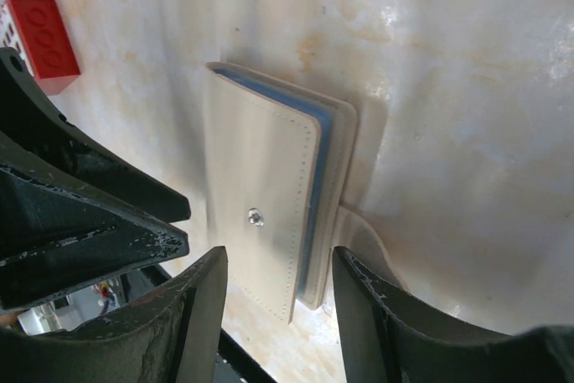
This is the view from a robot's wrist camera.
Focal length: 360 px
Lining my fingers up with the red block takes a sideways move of 19 centimetres left.
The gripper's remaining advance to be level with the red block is 20 centimetres.
